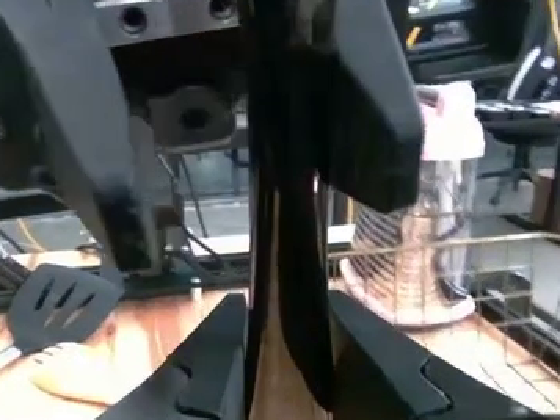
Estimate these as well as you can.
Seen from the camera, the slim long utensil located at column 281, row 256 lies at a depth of 8.5 centimetres.
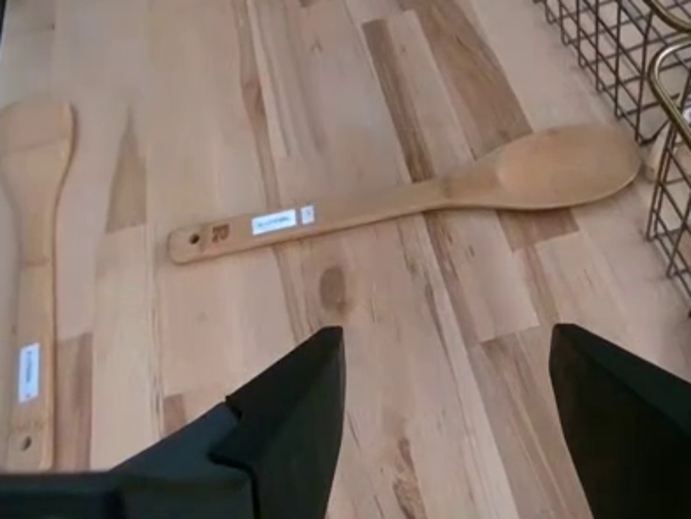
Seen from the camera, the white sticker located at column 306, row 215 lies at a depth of 37.5 centimetres.
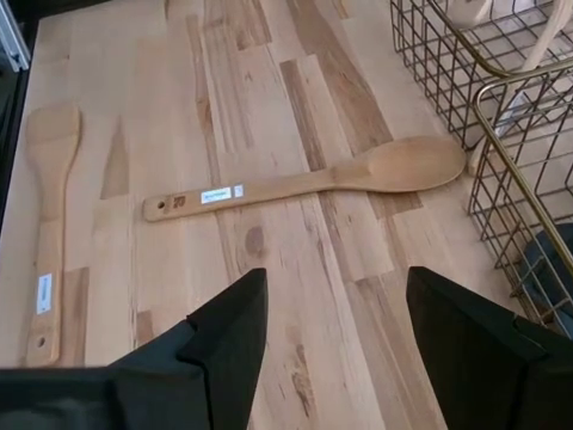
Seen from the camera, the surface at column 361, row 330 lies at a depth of 29.6 centimetres.
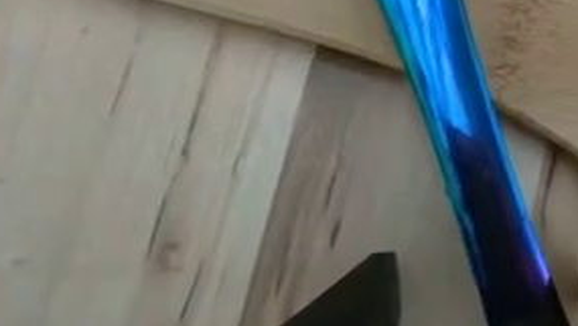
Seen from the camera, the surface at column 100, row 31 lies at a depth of 12.4 centimetres.
